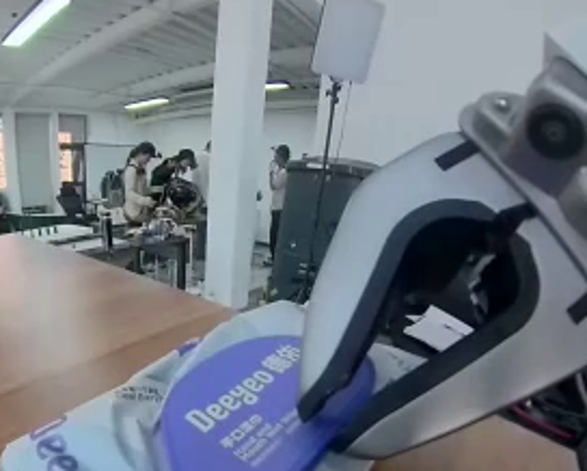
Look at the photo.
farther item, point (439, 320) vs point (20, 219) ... Point (20, 219).
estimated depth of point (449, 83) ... 2.31 metres.
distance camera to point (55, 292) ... 0.30 metres.
